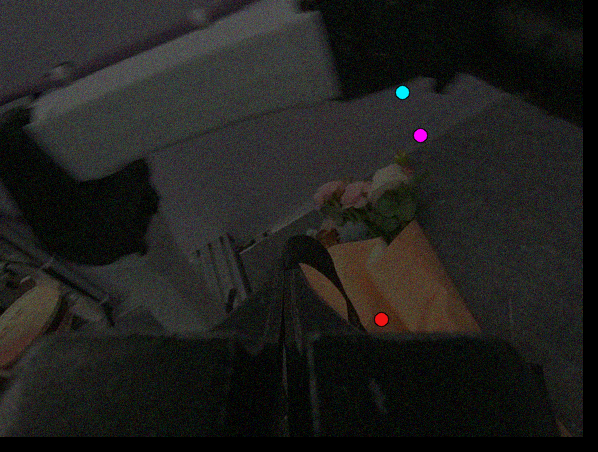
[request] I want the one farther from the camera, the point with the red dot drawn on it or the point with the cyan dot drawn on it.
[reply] The point with the cyan dot drawn on it.
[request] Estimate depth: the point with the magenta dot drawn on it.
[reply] 80.5 centimetres.
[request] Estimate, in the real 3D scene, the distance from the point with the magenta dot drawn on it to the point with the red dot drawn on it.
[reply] 51.0 centimetres.
